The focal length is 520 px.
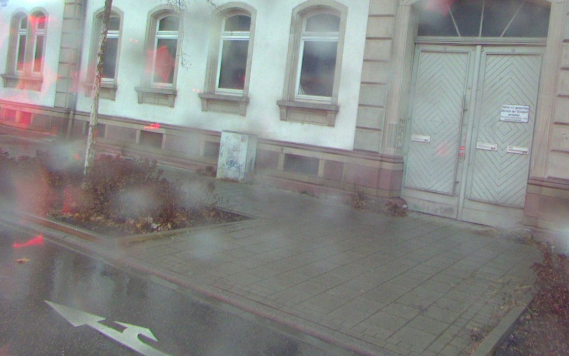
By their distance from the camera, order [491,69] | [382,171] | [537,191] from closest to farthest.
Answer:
[537,191]
[491,69]
[382,171]

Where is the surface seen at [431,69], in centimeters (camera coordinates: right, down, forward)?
(284, -201, 966)

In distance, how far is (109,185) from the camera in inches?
311

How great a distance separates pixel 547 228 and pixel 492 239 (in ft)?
3.07

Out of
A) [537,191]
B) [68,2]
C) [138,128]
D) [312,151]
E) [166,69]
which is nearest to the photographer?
[537,191]

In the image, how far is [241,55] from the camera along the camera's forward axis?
38.6 feet

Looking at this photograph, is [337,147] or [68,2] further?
[68,2]

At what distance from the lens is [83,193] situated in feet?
22.9

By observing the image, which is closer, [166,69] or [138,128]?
[166,69]

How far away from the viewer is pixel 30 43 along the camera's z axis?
17136mm

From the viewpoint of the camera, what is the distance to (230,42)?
12.3 m

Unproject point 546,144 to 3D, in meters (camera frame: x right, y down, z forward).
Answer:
(4.25, -0.51, 8.06)

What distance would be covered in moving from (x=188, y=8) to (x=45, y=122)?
6.38 metres

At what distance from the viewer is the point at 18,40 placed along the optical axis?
17.8 metres

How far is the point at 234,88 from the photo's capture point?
12.4 m

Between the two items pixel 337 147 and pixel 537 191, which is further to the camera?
pixel 337 147

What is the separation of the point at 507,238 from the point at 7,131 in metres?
15.9

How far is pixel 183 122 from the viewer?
1312 cm

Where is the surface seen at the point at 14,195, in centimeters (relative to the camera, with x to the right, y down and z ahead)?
(-374, 22, 770)

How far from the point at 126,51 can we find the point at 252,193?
623 centimetres

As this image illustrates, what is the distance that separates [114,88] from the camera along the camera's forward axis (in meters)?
14.6

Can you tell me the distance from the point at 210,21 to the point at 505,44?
22.9 ft

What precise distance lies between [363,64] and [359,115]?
971 millimetres
